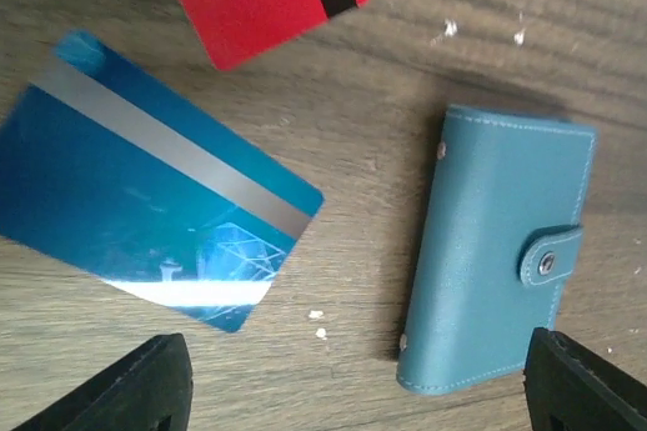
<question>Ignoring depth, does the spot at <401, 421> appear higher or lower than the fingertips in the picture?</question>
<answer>Lower</answer>
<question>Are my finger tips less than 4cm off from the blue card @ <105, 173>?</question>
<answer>No</answer>
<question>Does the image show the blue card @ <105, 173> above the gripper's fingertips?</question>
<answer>Yes</answer>
